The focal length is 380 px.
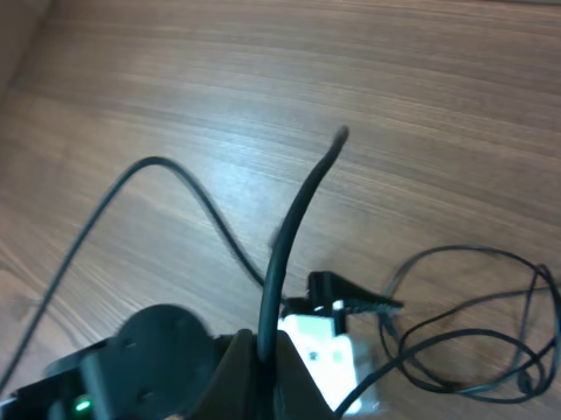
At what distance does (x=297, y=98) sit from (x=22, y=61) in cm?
63.7

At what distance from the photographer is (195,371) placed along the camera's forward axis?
190mm

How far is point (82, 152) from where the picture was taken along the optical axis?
0.639m

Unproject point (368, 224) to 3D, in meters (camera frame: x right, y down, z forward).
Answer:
(0.102, 0.017, 0.444)

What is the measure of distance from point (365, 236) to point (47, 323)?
0.508 metres

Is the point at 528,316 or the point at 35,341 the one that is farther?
the point at 35,341

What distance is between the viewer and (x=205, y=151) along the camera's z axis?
54.9 cm

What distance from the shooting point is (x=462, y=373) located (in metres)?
0.380

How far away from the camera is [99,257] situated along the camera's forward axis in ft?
1.879

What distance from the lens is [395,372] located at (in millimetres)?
400

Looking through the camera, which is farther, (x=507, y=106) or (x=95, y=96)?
(x=95, y=96)

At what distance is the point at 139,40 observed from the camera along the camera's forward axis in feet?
2.139

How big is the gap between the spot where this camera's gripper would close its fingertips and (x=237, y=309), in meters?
0.395

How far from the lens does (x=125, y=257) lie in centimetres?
55.6

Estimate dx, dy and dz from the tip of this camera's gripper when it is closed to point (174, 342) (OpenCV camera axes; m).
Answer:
(-0.051, 0.035, 0.101)

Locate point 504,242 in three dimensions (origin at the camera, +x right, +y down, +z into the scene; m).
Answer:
(0.227, 0.033, 0.394)

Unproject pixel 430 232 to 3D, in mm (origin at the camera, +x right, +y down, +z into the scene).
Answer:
(163, 25, 420)

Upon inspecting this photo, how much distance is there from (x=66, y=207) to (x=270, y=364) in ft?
2.143

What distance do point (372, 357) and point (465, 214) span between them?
0.183 meters

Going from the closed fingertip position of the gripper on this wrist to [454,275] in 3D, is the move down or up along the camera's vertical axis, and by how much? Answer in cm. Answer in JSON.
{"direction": "down", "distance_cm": 3.4}

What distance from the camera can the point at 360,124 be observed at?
1.560ft

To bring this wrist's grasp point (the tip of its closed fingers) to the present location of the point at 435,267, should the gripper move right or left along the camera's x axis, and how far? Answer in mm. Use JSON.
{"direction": "right", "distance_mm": 169}

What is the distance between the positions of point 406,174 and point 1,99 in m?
0.816

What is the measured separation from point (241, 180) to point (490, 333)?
335 mm

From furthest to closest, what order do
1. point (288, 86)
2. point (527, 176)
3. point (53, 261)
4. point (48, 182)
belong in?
point (48, 182) → point (53, 261) → point (288, 86) → point (527, 176)

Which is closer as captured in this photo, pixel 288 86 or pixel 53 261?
pixel 288 86

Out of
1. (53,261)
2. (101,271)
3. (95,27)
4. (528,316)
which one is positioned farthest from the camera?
(95,27)
